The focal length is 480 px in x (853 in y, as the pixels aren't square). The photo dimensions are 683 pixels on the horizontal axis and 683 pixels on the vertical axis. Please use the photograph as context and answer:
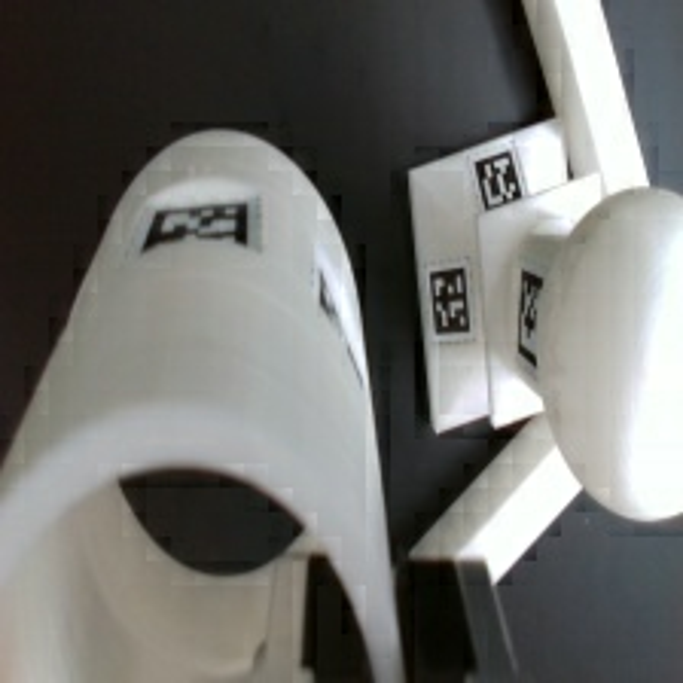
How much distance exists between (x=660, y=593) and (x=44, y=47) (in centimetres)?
40.0

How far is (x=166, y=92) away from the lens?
254 mm

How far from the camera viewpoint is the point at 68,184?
25.4 centimetres

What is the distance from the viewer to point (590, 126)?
0.243 meters

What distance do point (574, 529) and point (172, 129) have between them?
0.882 feet

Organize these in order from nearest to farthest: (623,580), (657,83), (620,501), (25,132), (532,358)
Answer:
(620,501), (532,358), (25,132), (657,83), (623,580)

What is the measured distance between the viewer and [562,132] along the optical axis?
0.262 m

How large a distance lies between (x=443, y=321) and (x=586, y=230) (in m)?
0.113

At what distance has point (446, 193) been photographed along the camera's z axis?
0.259 m

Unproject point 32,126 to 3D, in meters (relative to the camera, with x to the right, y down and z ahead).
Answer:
(-0.162, -0.061, 0.249)

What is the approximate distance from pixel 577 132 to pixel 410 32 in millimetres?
93

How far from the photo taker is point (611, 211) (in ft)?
0.487

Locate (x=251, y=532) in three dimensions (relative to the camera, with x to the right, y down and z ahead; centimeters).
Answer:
(-5.5, 6.4, 28.1)

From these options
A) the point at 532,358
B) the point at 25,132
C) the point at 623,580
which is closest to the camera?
the point at 532,358

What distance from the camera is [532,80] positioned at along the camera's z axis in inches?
10.59

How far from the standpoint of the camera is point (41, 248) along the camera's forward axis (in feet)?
0.838

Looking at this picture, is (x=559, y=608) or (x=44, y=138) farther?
(x=559, y=608)

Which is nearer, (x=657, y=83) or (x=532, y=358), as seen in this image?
(x=532, y=358)

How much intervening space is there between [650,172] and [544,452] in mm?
115

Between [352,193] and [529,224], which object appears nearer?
[529,224]

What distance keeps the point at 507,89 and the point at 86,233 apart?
232mm

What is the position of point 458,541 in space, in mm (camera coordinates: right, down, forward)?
(62, 63, 264)

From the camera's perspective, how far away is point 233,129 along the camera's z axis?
0.848ft
